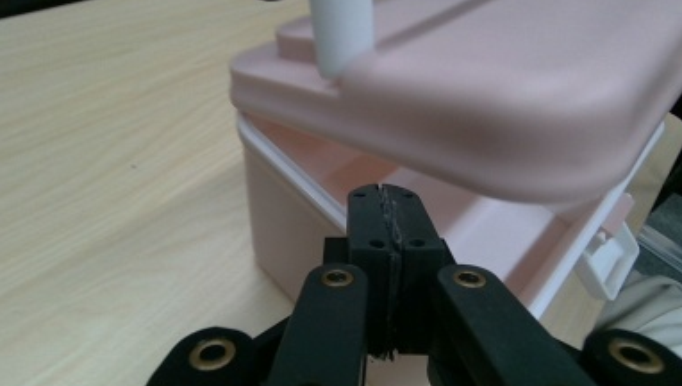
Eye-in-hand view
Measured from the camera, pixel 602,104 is 85 millimeters away.
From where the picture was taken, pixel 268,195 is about 195 millimeters away.
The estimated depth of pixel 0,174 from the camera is 291 millimeters.
